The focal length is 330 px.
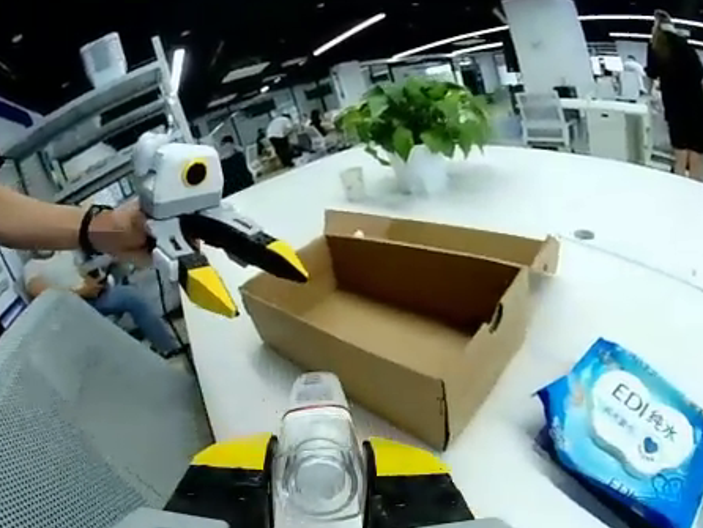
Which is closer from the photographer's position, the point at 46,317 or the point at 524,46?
the point at 46,317

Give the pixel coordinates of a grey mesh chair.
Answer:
(49, 459)

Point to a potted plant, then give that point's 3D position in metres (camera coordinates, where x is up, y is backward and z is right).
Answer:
(416, 122), at (0.324, -0.707, 0.155)

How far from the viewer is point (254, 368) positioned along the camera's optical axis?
391mm

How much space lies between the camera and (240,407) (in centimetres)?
33.3

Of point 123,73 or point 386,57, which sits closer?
point 123,73

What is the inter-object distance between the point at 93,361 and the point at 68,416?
99mm

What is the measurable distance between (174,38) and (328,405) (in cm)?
450.5

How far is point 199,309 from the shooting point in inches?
22.65

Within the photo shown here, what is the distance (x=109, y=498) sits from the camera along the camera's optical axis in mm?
136

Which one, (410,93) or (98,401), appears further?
(410,93)

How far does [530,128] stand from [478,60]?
3.220 m

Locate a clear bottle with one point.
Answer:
(314,464)

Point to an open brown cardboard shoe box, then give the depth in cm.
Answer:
(404,311), 41.8 cm

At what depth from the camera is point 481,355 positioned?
0.231 metres

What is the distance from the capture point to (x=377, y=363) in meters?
0.240

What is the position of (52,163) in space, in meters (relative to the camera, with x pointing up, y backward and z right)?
(1.131, -2.319, -3.059)

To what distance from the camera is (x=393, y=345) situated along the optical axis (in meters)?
0.365

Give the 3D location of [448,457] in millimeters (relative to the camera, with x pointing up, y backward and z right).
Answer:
(-154, -229, 82)

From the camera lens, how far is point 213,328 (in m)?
0.504

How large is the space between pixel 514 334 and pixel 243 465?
27.5 cm
